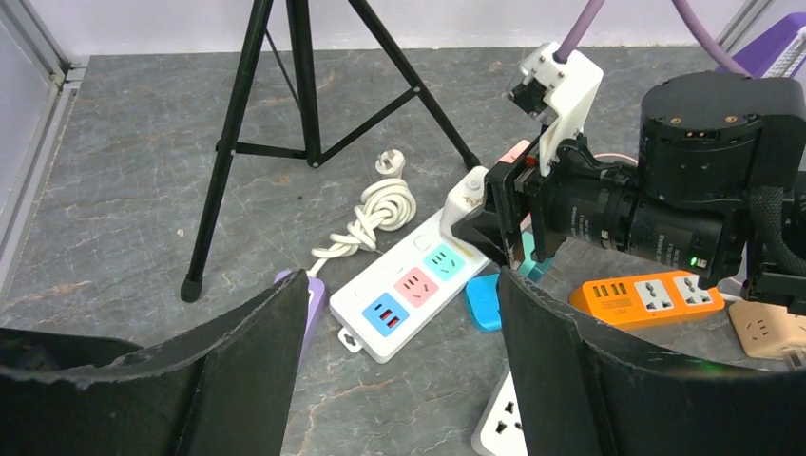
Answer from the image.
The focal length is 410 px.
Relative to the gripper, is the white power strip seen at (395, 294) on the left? yep
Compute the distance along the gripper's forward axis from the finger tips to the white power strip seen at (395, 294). ~12.5 centimeters
